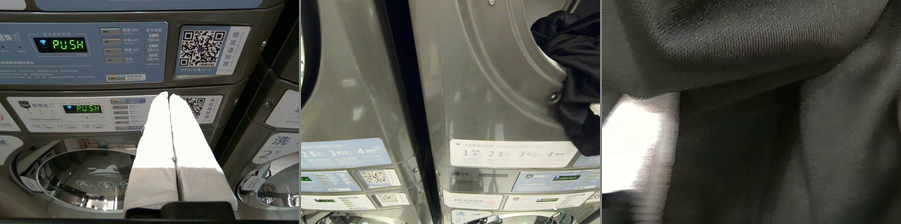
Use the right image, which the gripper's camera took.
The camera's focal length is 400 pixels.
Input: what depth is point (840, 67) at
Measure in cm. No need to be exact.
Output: 8cm.
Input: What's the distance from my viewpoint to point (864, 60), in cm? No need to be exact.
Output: 8cm.
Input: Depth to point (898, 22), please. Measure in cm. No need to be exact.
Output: 8cm.
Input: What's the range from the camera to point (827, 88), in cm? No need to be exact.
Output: 8cm.
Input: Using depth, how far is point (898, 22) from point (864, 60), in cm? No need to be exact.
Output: 1cm.
